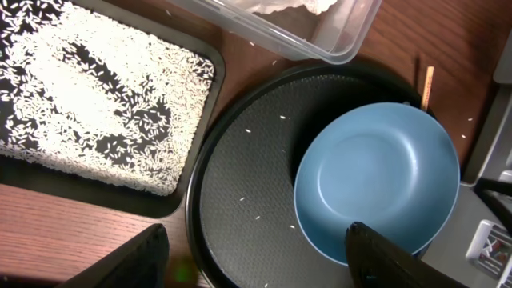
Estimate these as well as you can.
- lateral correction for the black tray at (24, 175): Left.
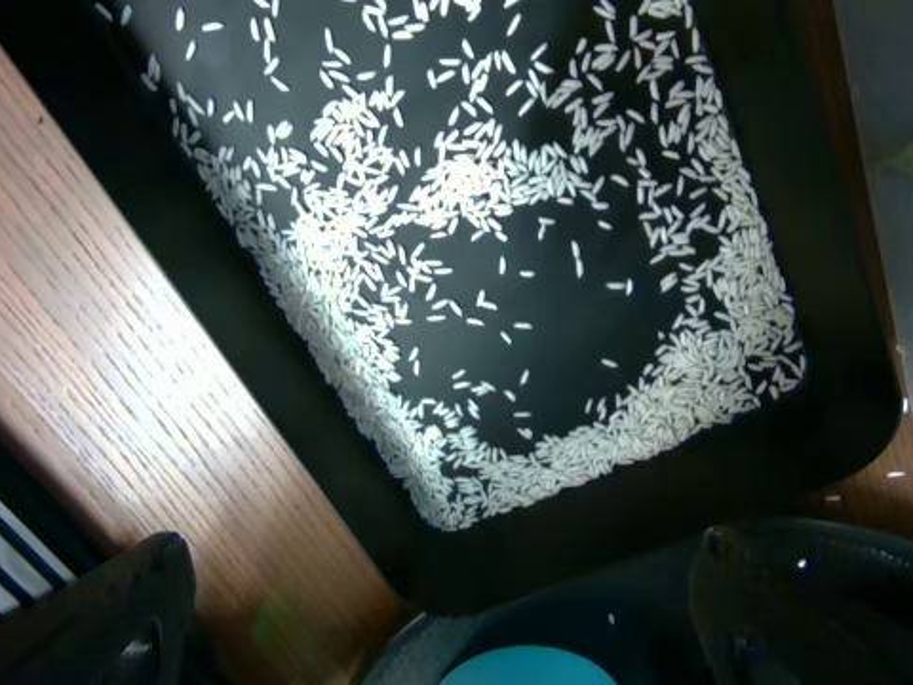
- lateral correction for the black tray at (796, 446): Right.
